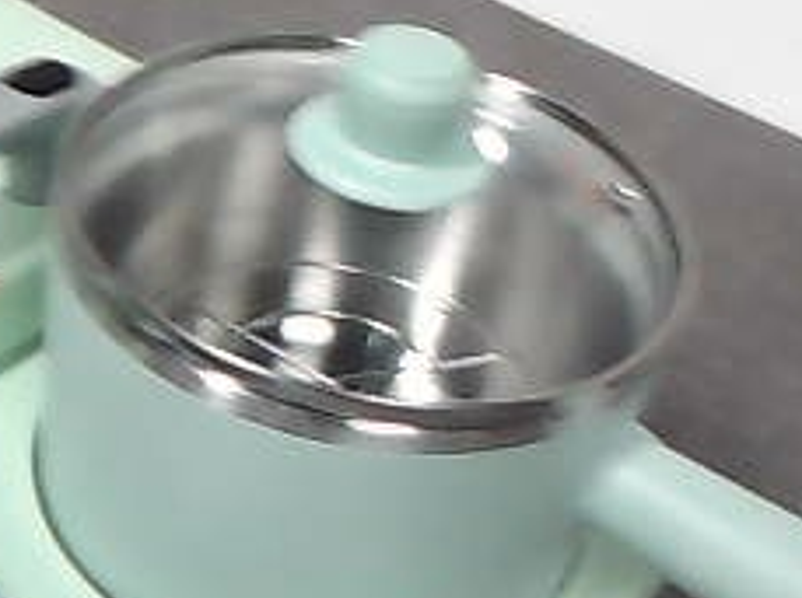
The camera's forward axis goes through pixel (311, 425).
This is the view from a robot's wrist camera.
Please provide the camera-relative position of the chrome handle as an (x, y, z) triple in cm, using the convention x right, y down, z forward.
(-8.0, -8.5, 42.8)
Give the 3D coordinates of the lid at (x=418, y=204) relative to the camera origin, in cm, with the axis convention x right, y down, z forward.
(2.4, -5.0, 35.9)
